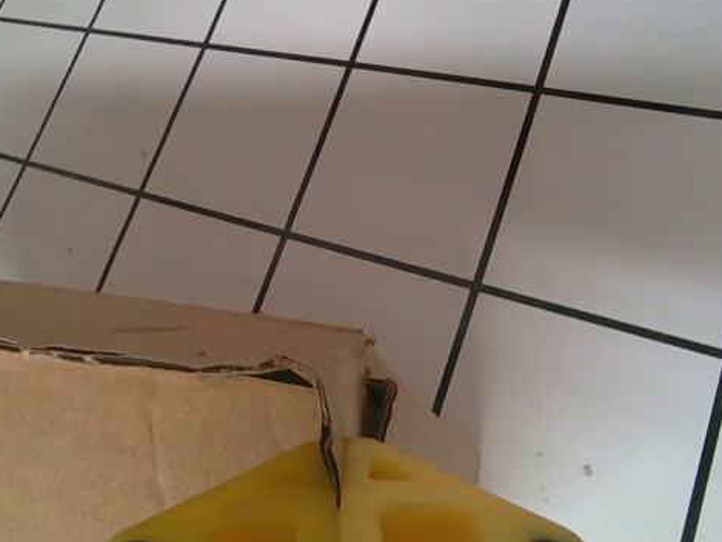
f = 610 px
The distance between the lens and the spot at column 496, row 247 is 10.9 inches.
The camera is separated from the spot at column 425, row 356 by 10.8 inches.
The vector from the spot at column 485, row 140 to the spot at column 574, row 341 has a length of 4.0 inches.
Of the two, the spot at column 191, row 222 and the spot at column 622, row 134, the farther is the spot at column 191, row 222.
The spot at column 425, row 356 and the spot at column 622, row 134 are 5.2 inches apart.
